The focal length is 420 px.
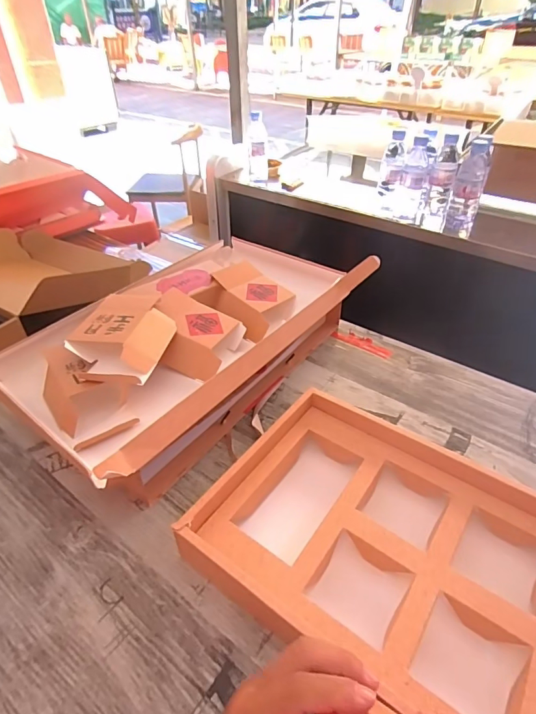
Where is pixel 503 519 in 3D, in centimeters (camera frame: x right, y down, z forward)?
(26.9, 18.5, 48.1)

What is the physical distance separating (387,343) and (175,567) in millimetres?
538

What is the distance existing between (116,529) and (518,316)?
103.6 cm

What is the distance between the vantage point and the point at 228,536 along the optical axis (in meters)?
0.466

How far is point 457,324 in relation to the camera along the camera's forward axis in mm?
1148

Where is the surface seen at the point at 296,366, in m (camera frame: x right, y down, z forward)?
(0.051, 0.017, 0.750)

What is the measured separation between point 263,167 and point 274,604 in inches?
46.50

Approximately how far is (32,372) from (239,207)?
1.686m

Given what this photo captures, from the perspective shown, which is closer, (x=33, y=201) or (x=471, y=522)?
(x=471, y=522)

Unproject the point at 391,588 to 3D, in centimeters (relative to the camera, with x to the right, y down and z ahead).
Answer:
(13.0, 24.2, 44.1)

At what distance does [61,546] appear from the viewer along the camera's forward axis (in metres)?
0.497

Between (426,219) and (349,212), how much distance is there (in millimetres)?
195

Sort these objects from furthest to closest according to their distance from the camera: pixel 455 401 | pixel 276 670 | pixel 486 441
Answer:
pixel 455 401
pixel 486 441
pixel 276 670

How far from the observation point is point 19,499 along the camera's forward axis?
0.548 m

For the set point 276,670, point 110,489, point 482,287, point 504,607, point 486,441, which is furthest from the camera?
point 482,287

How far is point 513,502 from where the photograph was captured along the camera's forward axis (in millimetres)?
493

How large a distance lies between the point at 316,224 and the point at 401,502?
5.800ft

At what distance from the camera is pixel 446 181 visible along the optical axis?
1006mm

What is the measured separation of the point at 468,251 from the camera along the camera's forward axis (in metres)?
1.044

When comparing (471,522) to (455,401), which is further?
(455,401)

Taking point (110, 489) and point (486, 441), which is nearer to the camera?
point (110, 489)

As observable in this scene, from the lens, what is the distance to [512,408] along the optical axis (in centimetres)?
66.4

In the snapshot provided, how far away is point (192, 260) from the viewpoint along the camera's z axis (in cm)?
84.7
